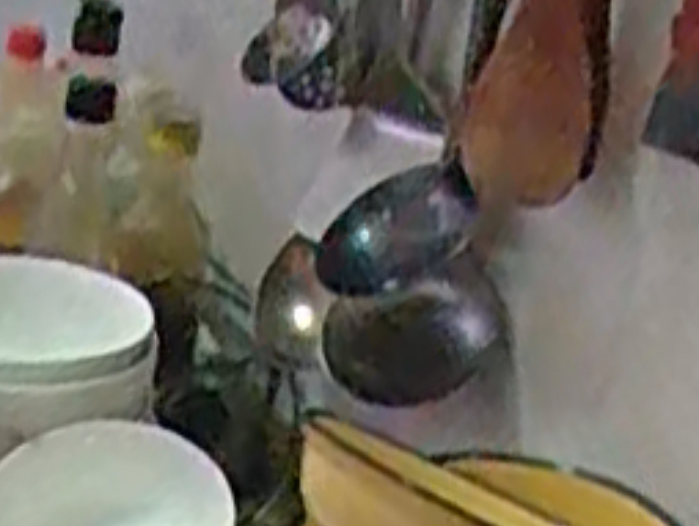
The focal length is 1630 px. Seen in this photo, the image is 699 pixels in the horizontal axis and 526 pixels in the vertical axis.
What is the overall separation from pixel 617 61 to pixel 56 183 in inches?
15.00

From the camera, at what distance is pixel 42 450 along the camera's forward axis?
29.02 inches

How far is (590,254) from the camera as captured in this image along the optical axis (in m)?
0.797

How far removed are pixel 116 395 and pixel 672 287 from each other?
26.6 cm

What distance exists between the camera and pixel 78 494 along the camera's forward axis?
752 mm

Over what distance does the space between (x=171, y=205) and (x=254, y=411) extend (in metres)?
0.142

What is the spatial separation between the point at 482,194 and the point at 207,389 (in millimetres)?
265

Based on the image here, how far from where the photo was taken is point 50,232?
1005mm

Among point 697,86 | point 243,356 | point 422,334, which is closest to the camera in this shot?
point 697,86

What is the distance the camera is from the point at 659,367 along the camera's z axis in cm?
77.6

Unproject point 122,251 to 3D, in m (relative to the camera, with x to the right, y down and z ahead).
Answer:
(-0.141, -0.007, 1.009)

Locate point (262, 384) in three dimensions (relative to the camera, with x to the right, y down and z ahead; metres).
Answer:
(-0.053, 0.075, 1.008)

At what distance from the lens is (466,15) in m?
0.860

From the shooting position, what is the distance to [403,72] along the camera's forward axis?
2.887 ft

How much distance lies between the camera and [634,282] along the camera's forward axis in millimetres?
778

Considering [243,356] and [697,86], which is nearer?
[697,86]

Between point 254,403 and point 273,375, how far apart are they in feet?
0.081

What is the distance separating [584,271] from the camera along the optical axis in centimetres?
80.4

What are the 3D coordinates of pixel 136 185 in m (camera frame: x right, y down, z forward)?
(-0.129, -0.047, 0.984)

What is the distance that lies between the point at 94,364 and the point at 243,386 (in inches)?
9.50

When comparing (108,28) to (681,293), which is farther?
(108,28)

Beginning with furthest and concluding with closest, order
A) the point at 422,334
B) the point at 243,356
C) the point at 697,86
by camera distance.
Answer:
the point at 243,356
the point at 422,334
the point at 697,86
